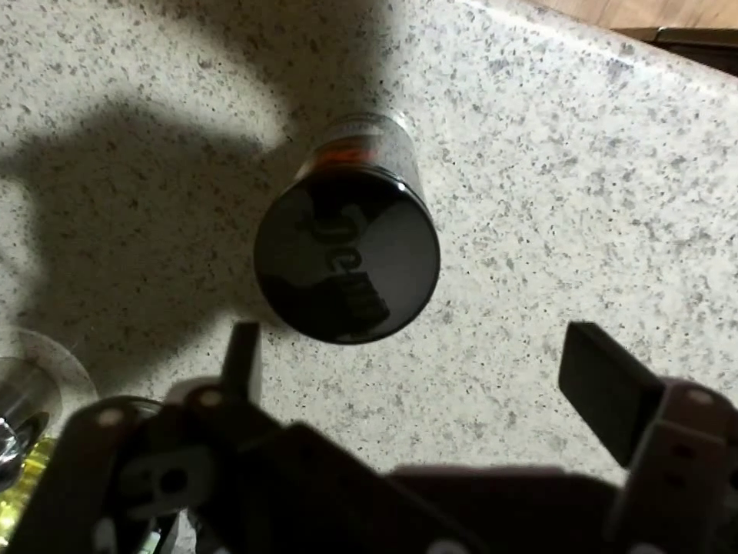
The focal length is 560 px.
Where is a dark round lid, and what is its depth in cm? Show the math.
Location: (348, 258)
Edges: (254, 255), (439, 255)
Apparent span = 439 - 254 = 185 px
Actual span ~ 7.5 cm
Depth = focal length * actual span / apparent span = 560 * 7.5 / 185 = 22.7 cm
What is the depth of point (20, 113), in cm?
44.7
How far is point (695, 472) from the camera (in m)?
0.086
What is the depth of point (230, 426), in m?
0.105
